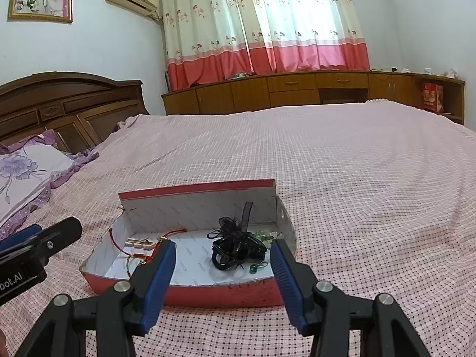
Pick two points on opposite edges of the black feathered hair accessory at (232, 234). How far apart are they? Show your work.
Physical size ≈ 6.8 cm
Opposite edges: (226, 216), (243, 263)
Size in the image = sqrt((243 - 226)^2 + (263 - 216)^2) = 50 px
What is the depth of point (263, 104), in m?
2.05
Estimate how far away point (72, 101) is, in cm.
103.5
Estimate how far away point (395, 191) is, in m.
0.32
